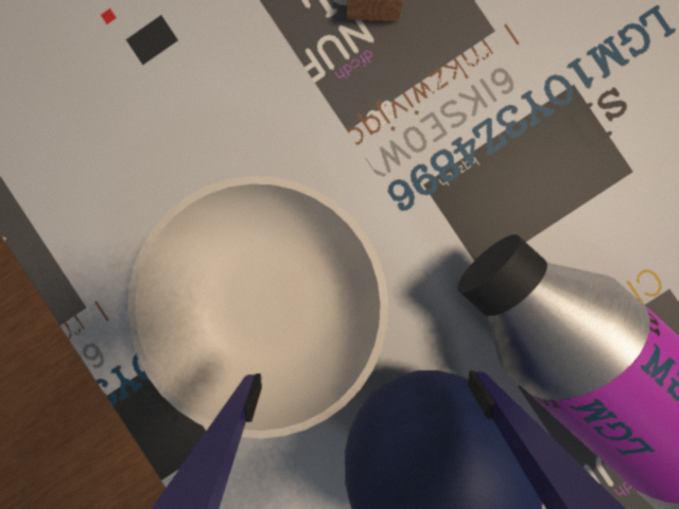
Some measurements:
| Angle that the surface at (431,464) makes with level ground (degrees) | 37 |
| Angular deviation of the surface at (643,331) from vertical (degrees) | 62 |
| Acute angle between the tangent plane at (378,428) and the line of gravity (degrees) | 26 |
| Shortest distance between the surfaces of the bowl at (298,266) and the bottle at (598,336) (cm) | 2.8 |
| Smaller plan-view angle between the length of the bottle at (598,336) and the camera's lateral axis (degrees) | 43 |
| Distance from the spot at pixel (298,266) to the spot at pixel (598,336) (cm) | 11.2 |
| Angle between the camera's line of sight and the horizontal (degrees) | 88 |
